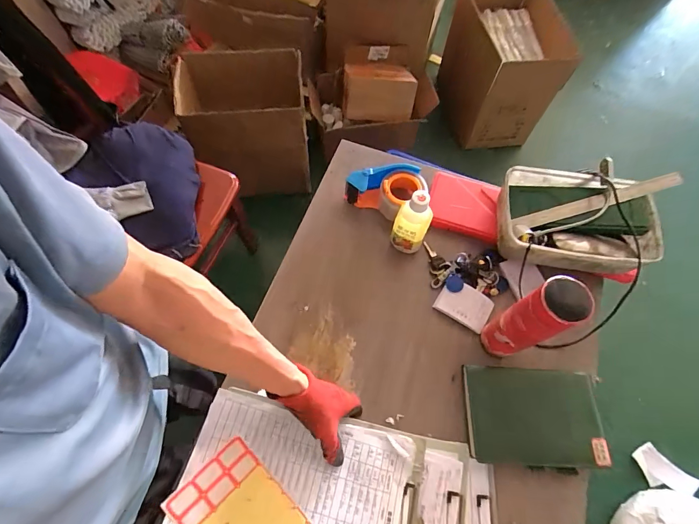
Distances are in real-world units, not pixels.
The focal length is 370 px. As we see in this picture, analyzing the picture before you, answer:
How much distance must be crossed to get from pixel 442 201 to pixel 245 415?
1.665 feet

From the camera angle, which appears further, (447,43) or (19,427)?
(447,43)

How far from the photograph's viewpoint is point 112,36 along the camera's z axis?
166.7 cm

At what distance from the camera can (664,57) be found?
1.49 meters

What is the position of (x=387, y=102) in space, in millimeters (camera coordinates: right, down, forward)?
(129, -537, 1243)

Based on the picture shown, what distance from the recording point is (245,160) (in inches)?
55.11

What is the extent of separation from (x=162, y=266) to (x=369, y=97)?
1104 millimetres

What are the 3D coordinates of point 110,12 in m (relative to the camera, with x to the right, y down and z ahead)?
(-1.061, -1.110, 1.637)

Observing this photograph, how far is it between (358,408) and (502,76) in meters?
1.15

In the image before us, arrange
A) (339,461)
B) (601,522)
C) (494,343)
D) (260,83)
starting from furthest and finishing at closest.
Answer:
(260,83) → (601,522) → (494,343) → (339,461)

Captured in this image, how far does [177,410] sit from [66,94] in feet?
2.87

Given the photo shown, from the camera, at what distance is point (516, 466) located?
560mm

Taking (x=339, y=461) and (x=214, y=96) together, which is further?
(x=214, y=96)

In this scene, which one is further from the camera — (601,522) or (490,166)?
(490,166)

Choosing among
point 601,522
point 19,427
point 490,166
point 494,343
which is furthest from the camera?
point 490,166

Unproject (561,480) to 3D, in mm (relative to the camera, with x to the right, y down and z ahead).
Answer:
(314, 324, 548)

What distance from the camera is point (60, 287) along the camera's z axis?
0.836ft

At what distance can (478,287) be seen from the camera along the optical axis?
67.2 centimetres

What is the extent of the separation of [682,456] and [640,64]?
4.773 feet

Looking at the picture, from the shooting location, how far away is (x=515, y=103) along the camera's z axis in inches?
50.10

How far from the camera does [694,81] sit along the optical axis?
1.49m

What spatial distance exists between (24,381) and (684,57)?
216.9 cm

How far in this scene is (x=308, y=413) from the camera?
473 millimetres
